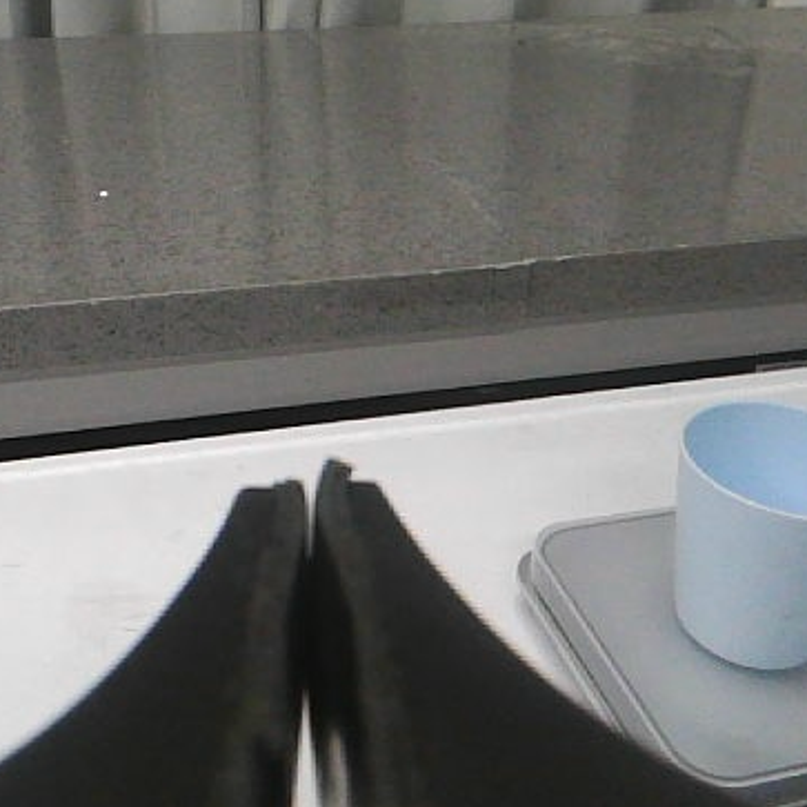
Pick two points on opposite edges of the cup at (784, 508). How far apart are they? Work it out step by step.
Real size ≈ 9.8 cm
Edges: (773, 667), (792, 407)
Size in pixels = √((792 − 773)² + (667 − 407)²) = 261 px
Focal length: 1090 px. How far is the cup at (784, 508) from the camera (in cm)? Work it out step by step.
Distance from the camera = focal length × real size ÷ size in pixels = 1090 × 9.8 ÷ 261 = 40.9 cm
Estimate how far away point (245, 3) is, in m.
1.15
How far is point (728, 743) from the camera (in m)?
0.39
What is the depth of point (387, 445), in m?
0.62
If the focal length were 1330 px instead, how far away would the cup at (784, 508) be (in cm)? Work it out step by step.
Distance from the camera = focal length × real size ÷ size in pixels = 1330 × 9.8 ÷ 261 = 49.9 cm
